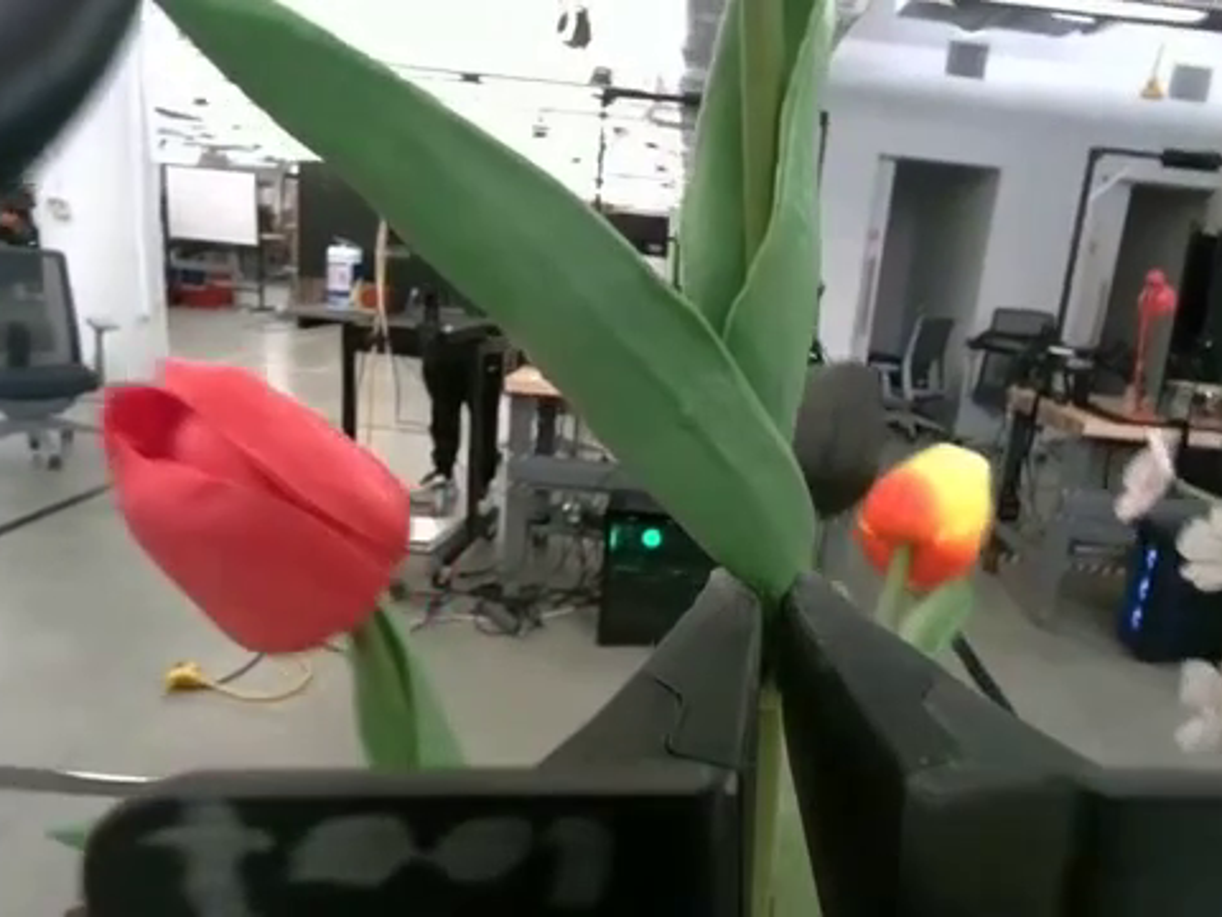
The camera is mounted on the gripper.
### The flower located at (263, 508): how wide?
Roughly 3 cm.

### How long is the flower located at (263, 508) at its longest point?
Roughly 5 cm.

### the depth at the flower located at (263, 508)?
Roughly 12 cm.

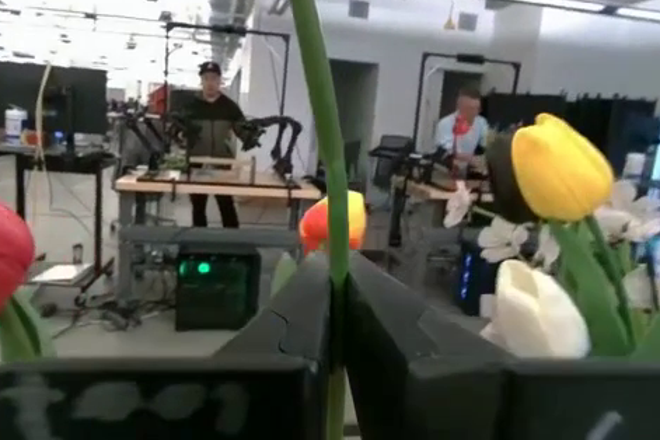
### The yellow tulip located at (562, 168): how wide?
Roughly 4 cm.

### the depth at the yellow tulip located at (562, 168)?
Roughly 18 cm.

